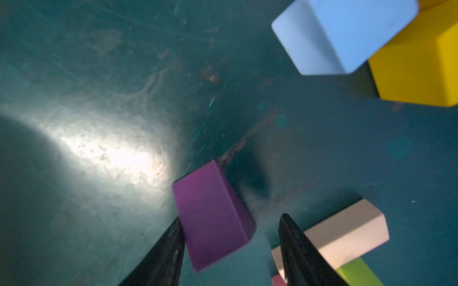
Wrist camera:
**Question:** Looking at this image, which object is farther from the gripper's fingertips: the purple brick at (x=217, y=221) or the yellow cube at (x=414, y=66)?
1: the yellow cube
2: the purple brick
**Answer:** 1

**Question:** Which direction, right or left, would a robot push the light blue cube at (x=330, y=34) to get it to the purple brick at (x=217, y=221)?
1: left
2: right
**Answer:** 1

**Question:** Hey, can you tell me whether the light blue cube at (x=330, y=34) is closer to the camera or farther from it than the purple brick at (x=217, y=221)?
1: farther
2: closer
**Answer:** 2

